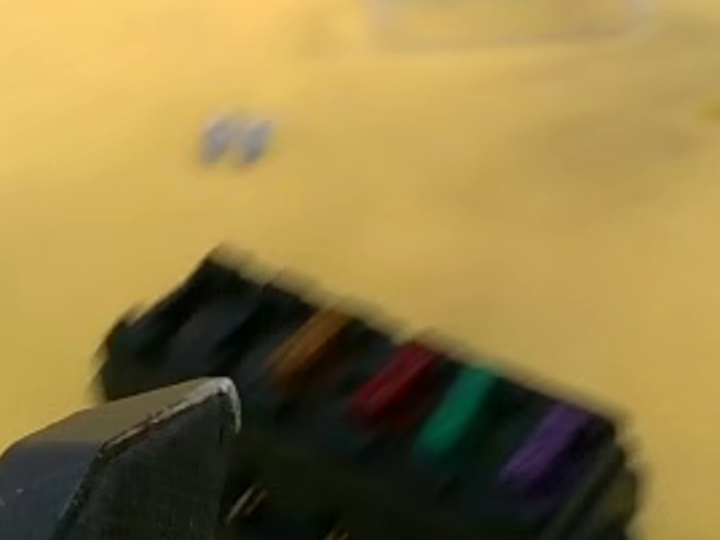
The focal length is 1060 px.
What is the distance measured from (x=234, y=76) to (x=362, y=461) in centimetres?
19.1

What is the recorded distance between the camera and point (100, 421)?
0.280ft

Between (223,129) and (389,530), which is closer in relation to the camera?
(389,530)

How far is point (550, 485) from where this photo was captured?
0.162 meters

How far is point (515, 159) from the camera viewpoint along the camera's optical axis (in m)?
0.292

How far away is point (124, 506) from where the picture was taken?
0.075 m

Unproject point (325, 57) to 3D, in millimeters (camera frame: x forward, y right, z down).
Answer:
(343, -10, -67)

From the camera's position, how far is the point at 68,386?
0.759 ft

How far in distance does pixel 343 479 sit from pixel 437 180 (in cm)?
13.1

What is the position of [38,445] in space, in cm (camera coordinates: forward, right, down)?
(7.8, -2.3, 1.3)

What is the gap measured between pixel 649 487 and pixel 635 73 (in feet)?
0.570

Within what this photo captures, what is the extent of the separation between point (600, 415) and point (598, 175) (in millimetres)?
127

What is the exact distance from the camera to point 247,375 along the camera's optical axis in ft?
0.615

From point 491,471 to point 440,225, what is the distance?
112 mm

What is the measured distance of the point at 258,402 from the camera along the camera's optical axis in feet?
0.591

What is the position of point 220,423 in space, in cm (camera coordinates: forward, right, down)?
(9.8, -1.2, 1.4)

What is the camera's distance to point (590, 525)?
16.4 cm

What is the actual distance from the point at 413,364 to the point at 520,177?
117 mm

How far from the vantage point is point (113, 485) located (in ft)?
0.245
